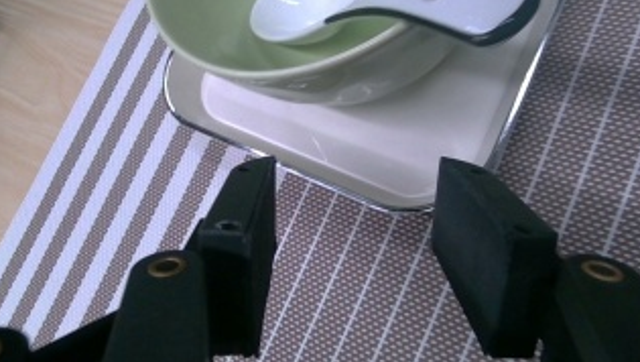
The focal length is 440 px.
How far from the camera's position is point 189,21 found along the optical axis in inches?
5.92

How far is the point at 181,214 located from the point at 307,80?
0.113m

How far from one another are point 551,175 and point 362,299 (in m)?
0.077

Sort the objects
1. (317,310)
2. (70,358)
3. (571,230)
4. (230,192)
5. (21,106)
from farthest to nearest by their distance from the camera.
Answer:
(21,106)
(317,310)
(571,230)
(230,192)
(70,358)

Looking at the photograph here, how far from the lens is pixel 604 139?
0.469ft

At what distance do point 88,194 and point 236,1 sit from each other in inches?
5.17

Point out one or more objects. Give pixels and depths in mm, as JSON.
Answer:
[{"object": "placemat", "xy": [596, 118], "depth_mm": 145}, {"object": "white square plate", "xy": [391, 143], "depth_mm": 169}, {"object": "white spoon", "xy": [391, 1], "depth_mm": 112}]

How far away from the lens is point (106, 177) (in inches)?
8.94

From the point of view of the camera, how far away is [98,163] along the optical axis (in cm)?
23.2

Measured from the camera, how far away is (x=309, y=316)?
0.547 ft

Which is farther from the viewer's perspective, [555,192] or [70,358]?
[555,192]

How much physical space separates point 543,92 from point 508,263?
4.19 inches

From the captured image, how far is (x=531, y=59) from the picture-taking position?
0.499 feet

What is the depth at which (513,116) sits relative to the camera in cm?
14.9

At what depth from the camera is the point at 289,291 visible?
0.565 feet

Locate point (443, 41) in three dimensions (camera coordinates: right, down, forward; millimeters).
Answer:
(38, -42, 133)

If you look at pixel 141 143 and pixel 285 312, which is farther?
pixel 141 143

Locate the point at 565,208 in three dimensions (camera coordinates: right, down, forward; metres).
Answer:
(0.079, 0.009, 0.143)
